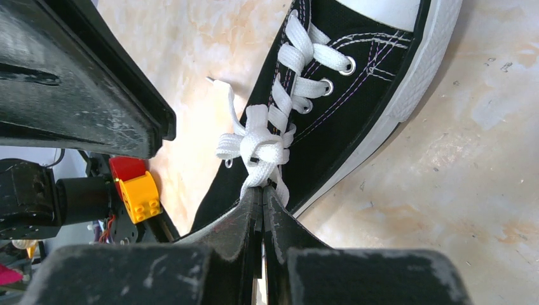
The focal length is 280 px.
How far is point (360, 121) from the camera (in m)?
0.139
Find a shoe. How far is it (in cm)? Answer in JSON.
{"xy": [353, 61], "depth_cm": 13.2}
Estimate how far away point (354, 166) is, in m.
0.153
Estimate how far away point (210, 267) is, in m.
0.036
